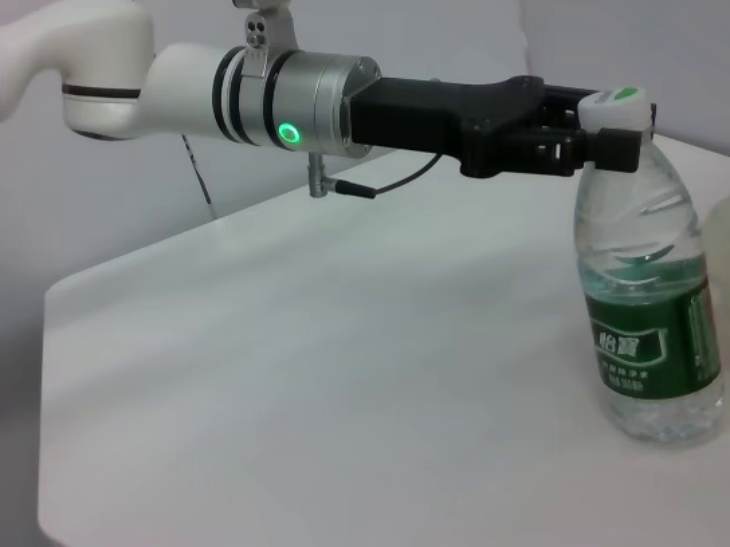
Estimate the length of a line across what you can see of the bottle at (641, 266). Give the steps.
Actual span ≈ 18.1 cm
Opposite edges: (615, 90), (668, 442)
Apparent span = √((668 - 615)² + (442 - 90)²) = 356 px
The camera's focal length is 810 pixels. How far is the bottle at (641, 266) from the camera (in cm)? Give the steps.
Distance = focal length · actual span / apparent span = 810 · 18.1 / 356 = 41.2 cm
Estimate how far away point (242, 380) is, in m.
0.59
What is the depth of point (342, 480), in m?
0.47
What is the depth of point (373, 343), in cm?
58.7
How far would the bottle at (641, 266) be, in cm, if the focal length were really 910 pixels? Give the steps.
Distance = focal length · actual span / apparent span = 910 · 18.1 / 356 = 46.3 cm
